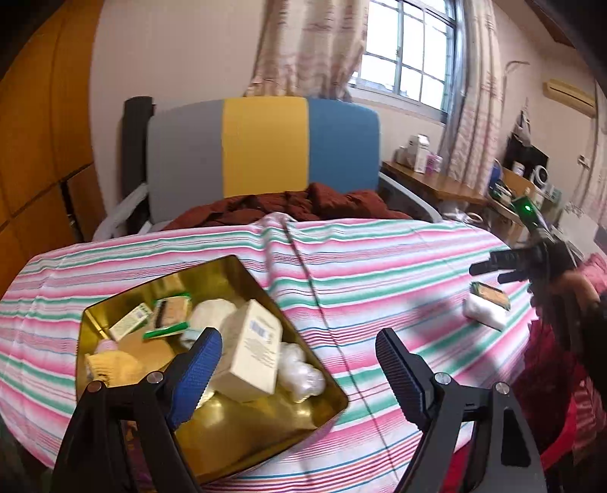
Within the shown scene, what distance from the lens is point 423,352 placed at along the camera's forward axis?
28.7 cm

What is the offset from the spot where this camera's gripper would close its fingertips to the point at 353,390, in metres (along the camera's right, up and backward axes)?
(0.065, -0.111, -0.108)

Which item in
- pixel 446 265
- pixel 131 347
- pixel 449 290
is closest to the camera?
pixel 131 347

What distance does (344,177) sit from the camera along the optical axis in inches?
41.11

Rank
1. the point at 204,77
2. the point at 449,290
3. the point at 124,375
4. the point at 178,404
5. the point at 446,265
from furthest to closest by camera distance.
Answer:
the point at 204,77, the point at 446,265, the point at 449,290, the point at 124,375, the point at 178,404

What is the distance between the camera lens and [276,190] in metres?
1.005

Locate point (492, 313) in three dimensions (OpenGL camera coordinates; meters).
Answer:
(0.370, -0.092, -0.323)

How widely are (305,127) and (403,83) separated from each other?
99.5cm

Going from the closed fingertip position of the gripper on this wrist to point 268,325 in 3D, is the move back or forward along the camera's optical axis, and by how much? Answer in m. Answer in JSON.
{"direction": "forward", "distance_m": 0.123}

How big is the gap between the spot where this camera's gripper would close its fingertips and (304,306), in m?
0.210

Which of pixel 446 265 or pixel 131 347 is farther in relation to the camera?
pixel 446 265

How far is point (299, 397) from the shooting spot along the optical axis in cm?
20.7

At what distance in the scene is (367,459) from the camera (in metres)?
0.172

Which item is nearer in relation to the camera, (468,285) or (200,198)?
(468,285)

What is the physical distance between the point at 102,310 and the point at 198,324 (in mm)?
179

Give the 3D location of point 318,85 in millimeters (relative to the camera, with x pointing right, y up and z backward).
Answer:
(103, 919, -931)

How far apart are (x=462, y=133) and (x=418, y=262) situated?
1.438 metres

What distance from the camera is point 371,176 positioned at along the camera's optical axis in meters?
1.073

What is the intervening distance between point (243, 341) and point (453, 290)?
422 millimetres

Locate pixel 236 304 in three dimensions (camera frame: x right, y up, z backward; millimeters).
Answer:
(-95, -61, -344)

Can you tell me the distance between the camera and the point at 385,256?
18.92 inches

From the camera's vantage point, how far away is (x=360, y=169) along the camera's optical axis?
1.046m

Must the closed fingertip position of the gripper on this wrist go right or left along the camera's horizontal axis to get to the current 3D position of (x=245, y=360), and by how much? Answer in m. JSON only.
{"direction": "left", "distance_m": 0.048}

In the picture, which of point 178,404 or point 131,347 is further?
point 131,347

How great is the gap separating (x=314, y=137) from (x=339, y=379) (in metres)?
0.992

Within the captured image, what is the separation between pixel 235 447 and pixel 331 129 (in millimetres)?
1139

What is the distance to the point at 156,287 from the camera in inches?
12.14
